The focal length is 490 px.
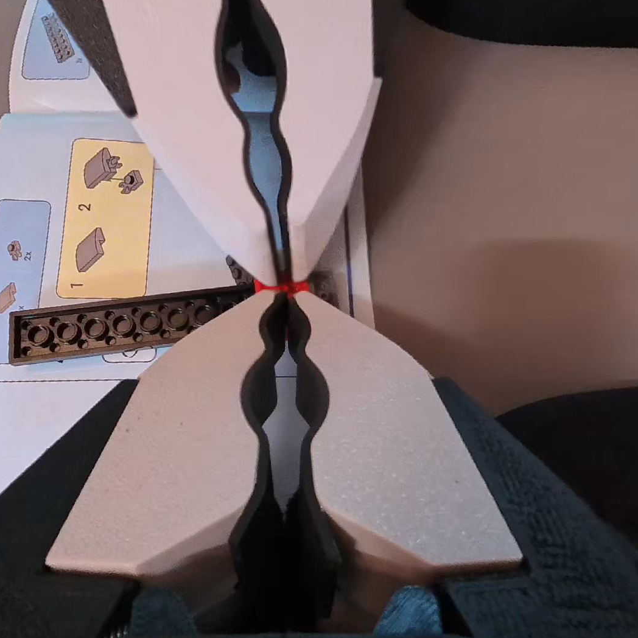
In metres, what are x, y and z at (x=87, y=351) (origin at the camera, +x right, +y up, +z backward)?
(-0.068, -0.010, -0.138)

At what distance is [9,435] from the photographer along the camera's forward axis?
13.5 cm

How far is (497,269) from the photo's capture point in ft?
0.56

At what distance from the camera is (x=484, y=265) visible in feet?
0.56

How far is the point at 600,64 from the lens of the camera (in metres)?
0.21

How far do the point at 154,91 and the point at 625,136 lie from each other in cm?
17.7

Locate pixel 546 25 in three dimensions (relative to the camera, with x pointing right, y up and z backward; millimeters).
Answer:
(89, 116, -207)

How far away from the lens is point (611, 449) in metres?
0.13

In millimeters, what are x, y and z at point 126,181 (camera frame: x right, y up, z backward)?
(-68, 47, -169)

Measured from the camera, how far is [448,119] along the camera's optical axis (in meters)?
0.19

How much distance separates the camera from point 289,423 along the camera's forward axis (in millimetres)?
144

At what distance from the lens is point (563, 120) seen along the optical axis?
199 millimetres

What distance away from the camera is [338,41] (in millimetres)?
118
